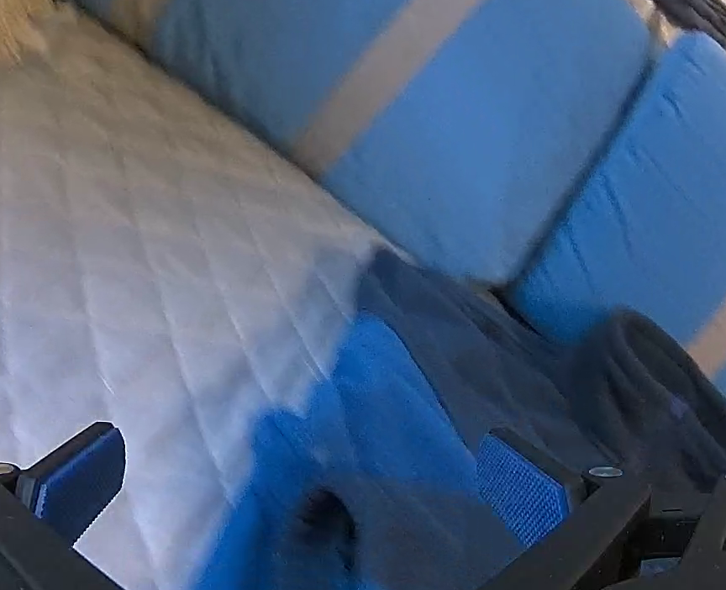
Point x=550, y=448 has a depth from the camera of 42.7cm.
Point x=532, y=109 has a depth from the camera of 49.5cm.
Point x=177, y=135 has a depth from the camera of 46.9cm.
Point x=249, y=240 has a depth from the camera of 43.2cm.
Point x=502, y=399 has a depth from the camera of 39.9cm.
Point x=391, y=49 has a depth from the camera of 47.8cm.
